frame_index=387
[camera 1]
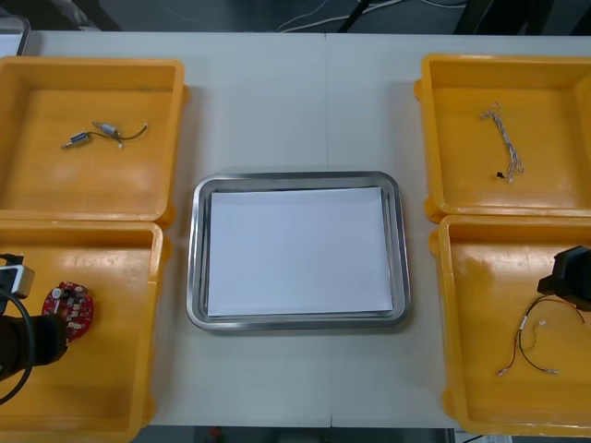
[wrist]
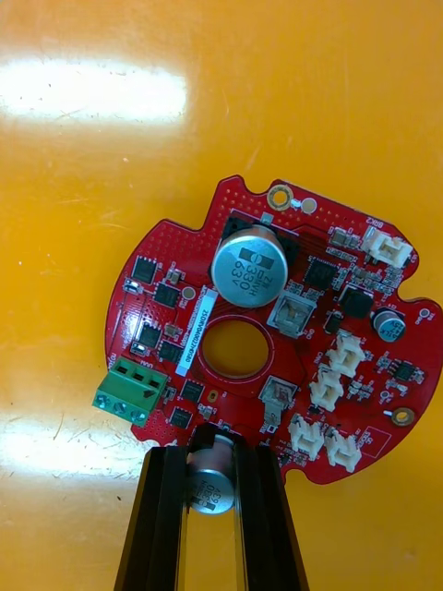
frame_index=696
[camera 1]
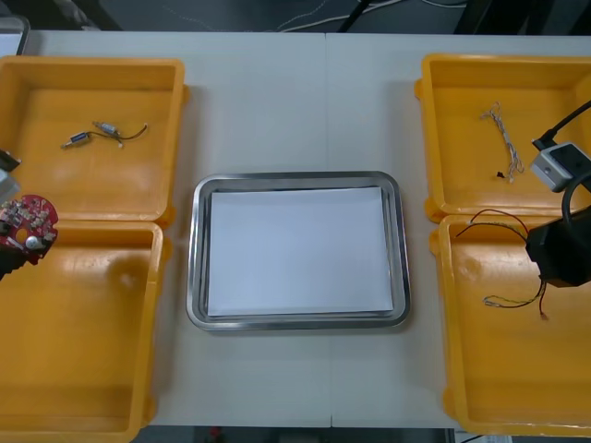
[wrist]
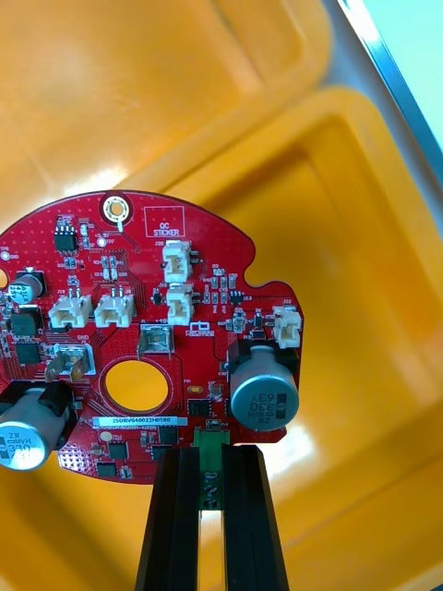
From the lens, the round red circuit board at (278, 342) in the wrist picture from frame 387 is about 103 millimeters away.
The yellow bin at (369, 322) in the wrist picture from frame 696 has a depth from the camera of 268 millimeters.
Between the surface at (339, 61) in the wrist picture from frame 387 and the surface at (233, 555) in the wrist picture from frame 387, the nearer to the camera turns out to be the surface at (339, 61) in the wrist picture from frame 387.
